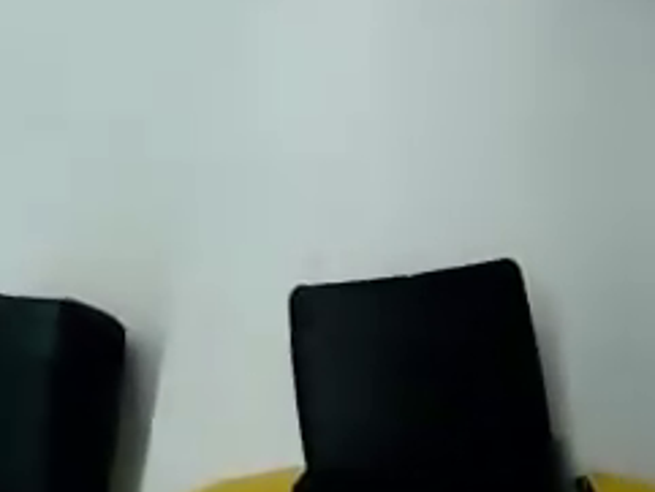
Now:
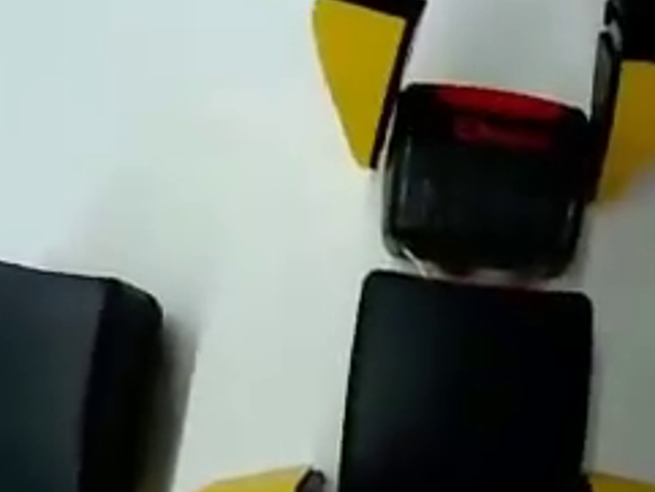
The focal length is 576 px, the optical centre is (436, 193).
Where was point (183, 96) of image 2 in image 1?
[148, 123]
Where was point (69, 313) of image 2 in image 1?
[35, 335]
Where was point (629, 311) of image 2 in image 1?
[597, 307]
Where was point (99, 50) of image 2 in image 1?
[70, 84]
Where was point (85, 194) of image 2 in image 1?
[59, 223]
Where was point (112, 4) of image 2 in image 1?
[83, 39]
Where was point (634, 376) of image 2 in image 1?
[605, 375]
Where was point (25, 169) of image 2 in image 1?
[5, 203]
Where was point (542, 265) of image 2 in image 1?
moved
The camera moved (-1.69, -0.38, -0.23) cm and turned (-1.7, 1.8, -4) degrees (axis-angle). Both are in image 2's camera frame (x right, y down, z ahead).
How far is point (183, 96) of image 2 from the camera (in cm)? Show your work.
In image 1: (148, 123)
Lens distortion: too large to triangulate
Depth by eye ≈ 17.0 cm
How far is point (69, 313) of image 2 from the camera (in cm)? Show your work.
In image 1: (35, 335)
Lens distortion: too large to triangulate
Depth by eye ≈ 10.5 cm
